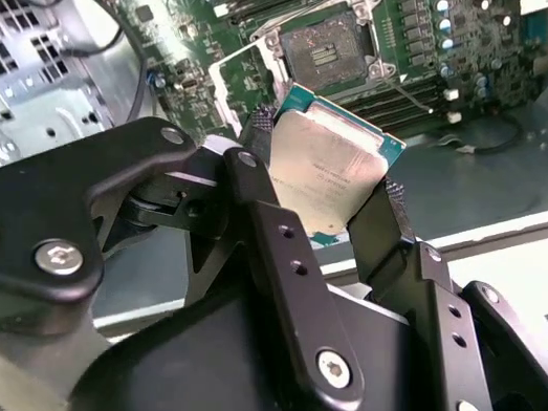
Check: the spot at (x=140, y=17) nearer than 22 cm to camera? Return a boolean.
false
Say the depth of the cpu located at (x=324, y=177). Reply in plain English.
The camera is separated from the cpu located at (x=324, y=177) by 14.7 cm.
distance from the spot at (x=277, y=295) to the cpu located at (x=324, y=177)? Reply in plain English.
The distance separating the spot at (x=277, y=295) and the cpu located at (x=324, y=177) is roughly 8.2 cm.
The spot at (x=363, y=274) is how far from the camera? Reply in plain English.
The range from the camera to the spot at (x=363, y=274) is 13.9 cm.
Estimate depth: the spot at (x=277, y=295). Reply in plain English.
The spot at (x=277, y=295) sits 7.1 cm from the camera.
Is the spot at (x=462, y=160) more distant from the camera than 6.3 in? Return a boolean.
true
